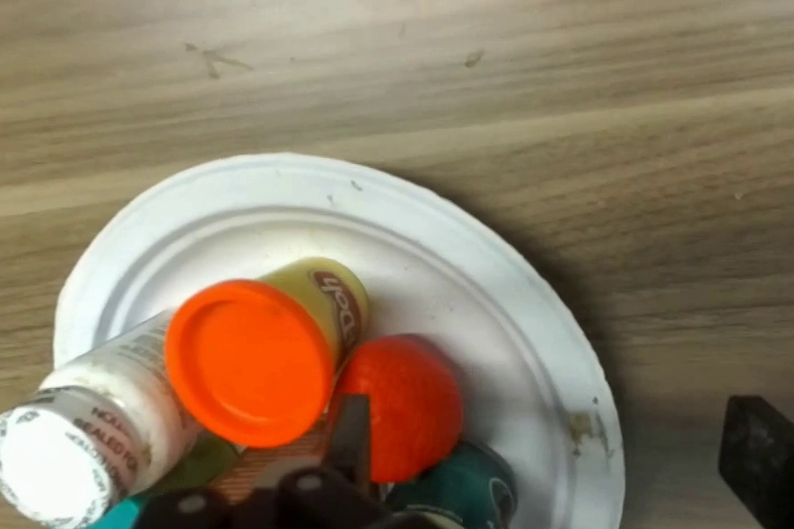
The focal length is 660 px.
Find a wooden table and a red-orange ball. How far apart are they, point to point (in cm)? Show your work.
Wooden table: at (790, 269), depth ≈ 19.3 cm
Red-orange ball: at (413, 403), depth ≈ 19.8 cm
Gap in the image plane ≈ 11.8 cm
Depth gap = 19.8 - 19.3 = 0.5 cm
Straight-line distance = √(gap in the image plane² + depth gap²) = √(11.8² + 0.5²) = 11.8 cm
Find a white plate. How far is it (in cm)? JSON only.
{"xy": [548, 331], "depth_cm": 19.8}
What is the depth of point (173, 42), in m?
0.221
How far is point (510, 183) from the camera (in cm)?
20.7
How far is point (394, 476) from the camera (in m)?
0.200
